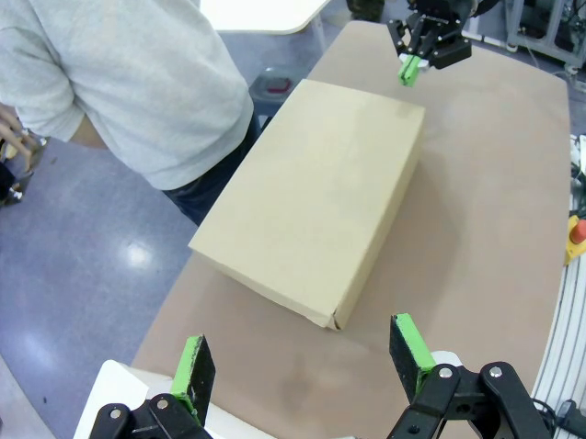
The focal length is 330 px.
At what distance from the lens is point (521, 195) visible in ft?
1.601

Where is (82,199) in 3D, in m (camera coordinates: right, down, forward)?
(-1.543, -0.150, 2.115)

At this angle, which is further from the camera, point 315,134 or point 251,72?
point 251,72

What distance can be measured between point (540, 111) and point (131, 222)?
205.9 cm

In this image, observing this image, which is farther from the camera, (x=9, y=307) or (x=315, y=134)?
(x=9, y=307)

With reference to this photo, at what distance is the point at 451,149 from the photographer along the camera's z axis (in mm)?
554

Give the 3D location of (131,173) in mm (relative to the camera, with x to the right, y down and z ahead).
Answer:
(-1107, -321, 2094)

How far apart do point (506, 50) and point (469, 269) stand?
2.196 metres

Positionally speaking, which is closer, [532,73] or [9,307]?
[532,73]

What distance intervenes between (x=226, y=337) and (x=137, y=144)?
1.182ft

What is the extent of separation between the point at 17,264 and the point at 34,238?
0.282 metres

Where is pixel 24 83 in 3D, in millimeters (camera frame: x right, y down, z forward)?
(-376, -193, 330)

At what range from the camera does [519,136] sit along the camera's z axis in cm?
53.8

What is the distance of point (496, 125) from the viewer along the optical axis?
55.9 cm

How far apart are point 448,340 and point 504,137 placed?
400mm

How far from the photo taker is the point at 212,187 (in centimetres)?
69.4

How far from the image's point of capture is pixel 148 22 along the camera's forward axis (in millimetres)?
410

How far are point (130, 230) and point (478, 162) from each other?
190.5cm

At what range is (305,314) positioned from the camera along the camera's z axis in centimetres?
38.3

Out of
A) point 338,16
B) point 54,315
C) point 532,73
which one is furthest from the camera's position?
point 338,16

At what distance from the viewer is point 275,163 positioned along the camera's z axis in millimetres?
465

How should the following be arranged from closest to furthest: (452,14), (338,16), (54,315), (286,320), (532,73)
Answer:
(452,14) → (286,320) → (532,73) → (54,315) → (338,16)

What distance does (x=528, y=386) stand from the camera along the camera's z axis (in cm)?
35.8
